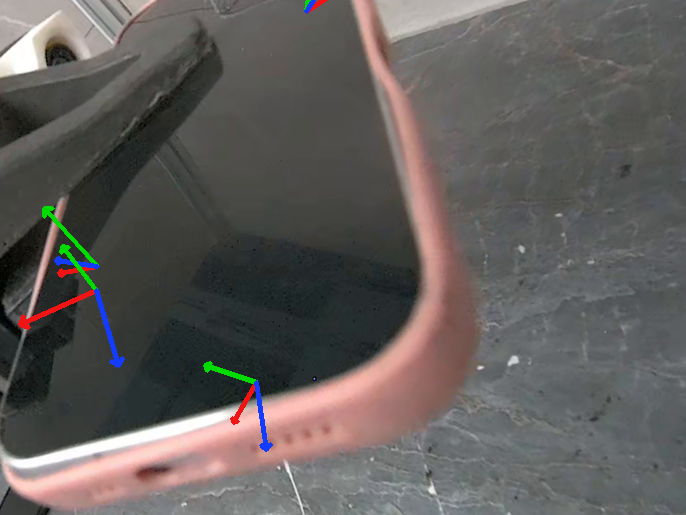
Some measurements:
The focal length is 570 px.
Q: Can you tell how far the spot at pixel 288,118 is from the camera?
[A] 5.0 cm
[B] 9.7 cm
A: [B]
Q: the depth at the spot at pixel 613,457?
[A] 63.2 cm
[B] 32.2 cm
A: [B]
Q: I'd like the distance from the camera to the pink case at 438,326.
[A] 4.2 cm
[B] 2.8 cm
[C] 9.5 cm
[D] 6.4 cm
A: [D]
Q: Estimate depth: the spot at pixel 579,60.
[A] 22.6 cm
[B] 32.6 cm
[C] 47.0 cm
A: [C]
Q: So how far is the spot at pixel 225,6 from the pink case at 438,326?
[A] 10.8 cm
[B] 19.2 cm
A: [A]
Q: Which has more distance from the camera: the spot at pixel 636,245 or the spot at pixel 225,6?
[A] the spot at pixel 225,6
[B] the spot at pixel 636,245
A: [B]
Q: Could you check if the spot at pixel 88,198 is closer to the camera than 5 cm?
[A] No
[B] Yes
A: [A]
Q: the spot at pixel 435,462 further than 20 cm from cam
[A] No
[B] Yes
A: [B]
